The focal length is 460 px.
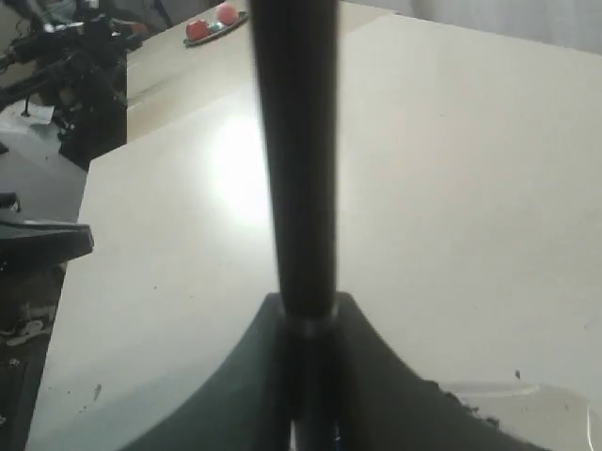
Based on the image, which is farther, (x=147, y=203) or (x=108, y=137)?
(x=108, y=137)

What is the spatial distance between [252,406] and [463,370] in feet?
0.981

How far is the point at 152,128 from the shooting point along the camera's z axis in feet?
3.541

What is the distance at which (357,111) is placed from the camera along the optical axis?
2.397 feet

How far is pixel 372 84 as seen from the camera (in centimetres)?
79.4

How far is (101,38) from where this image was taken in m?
1.285

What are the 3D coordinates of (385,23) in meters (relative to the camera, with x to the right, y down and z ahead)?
(0.189, -0.404, 1.035)

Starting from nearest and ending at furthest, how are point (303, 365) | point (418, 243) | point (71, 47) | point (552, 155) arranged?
point (303, 365)
point (418, 243)
point (552, 155)
point (71, 47)

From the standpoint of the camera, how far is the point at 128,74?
67.66 inches

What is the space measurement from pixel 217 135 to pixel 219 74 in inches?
16.92

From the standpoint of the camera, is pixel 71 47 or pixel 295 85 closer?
pixel 295 85

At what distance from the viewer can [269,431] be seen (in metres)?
0.071

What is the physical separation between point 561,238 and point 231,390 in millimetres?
390

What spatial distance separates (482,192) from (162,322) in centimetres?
35.8

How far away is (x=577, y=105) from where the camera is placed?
1.730 ft

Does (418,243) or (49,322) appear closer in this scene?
(418,243)

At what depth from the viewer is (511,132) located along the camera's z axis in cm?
53.3

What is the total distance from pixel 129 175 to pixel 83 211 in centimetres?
10.8

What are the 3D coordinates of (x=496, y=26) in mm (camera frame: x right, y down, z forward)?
(397, -363, 947)

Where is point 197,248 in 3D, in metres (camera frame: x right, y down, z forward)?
(-0.129, 0.054, 0.583)

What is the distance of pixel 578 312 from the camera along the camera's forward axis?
0.335 metres

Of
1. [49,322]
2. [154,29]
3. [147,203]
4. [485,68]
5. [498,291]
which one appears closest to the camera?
[498,291]

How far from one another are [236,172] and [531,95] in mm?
419
